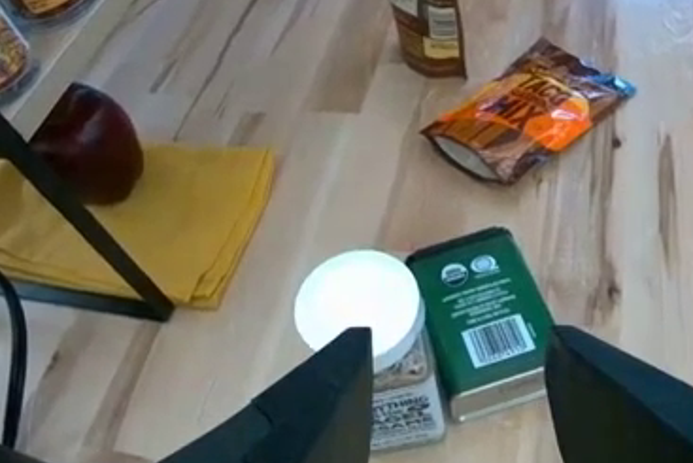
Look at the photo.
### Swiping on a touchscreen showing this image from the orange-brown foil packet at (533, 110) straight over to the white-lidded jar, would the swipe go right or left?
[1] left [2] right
1

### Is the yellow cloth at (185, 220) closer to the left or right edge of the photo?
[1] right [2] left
2

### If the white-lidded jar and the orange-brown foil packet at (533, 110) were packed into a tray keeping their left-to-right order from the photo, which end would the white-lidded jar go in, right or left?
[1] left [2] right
1

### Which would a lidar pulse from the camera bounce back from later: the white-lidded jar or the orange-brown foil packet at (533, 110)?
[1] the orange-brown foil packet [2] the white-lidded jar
1

